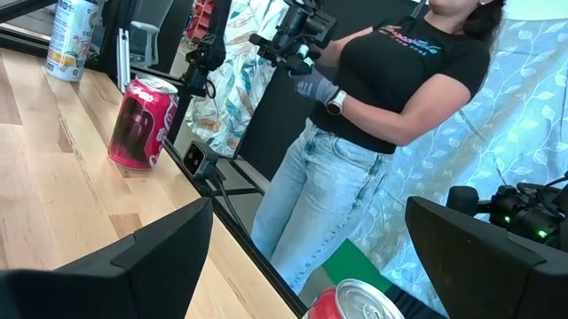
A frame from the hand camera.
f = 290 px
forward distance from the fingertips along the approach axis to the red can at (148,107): 10.8 in
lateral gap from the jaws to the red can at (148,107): left: 7.4 in
